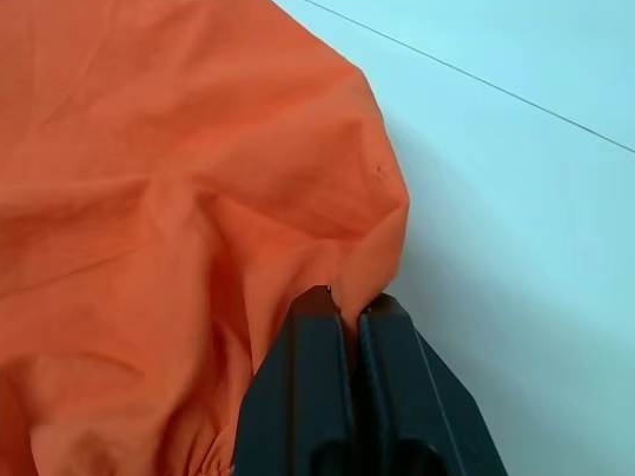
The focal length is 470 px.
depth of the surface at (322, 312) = 2.9 in
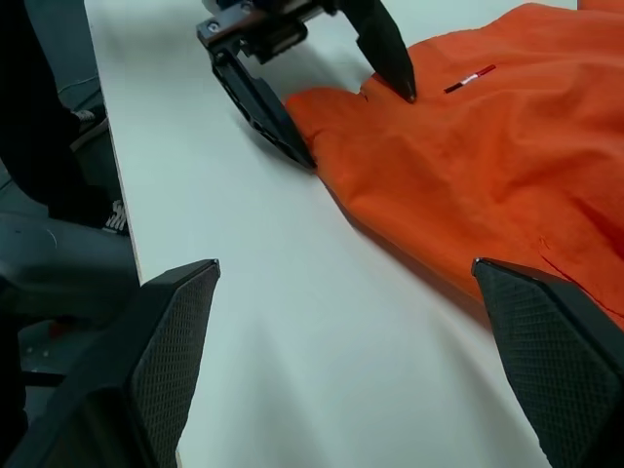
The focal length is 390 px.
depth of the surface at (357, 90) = 9.6 in
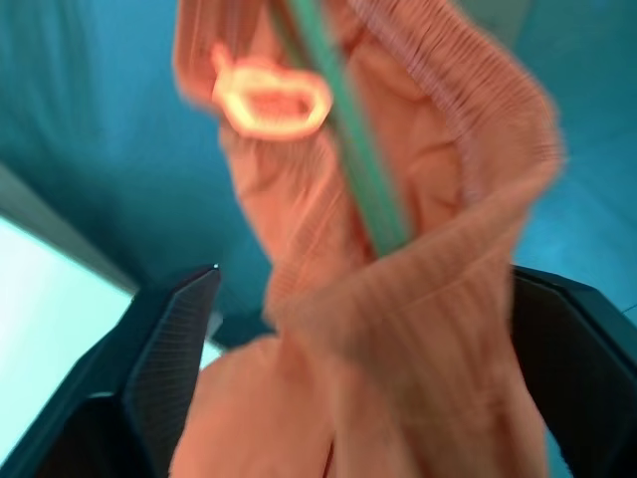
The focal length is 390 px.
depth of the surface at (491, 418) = 3.1 in
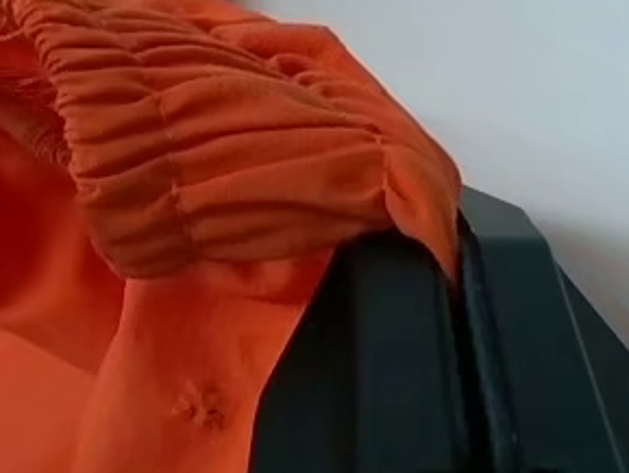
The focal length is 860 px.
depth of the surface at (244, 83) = 3.4 in
